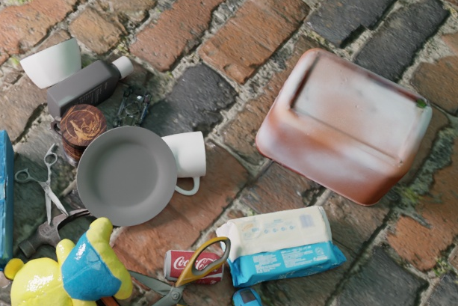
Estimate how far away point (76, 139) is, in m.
1.188
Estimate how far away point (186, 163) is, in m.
1.200
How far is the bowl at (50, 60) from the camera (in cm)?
128.2
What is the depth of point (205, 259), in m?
1.147
